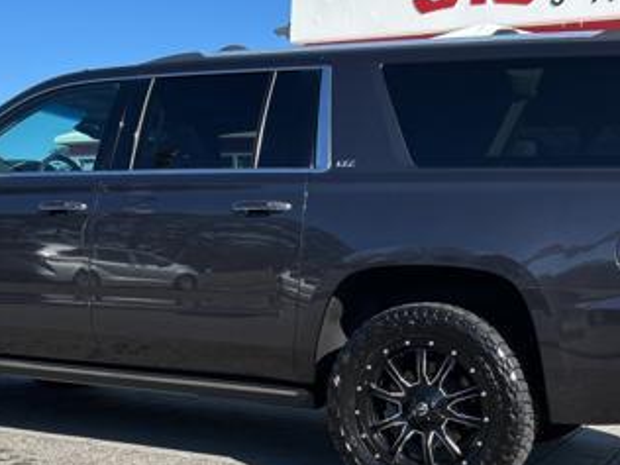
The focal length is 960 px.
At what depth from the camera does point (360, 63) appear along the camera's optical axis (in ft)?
15.0

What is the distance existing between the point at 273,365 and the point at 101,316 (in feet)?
3.24

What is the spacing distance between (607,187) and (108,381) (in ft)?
8.77

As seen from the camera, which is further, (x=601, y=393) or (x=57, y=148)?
(x=57, y=148)

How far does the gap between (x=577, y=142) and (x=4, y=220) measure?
9.83 ft

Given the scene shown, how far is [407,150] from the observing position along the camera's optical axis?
4.34 meters

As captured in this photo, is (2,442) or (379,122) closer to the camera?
(379,122)

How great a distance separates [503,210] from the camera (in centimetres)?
401

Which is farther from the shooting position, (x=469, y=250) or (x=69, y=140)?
(x=69, y=140)

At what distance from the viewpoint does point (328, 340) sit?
4.41 m

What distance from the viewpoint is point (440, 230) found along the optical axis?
4.11m

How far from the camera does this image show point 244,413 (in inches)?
259

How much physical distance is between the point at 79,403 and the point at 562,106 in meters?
4.11

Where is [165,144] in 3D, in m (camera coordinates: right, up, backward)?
(-0.73, 0.44, -4.92)

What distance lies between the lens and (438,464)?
162 inches

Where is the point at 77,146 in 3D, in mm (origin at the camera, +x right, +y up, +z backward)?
(-1257, 461, -5247)

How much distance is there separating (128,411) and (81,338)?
5.43 feet

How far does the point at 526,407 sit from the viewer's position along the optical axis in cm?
397

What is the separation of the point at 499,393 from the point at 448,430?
0.32 meters

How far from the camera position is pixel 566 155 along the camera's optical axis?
4017 millimetres

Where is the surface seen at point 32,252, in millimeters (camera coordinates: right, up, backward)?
(-1465, -106, -5065)
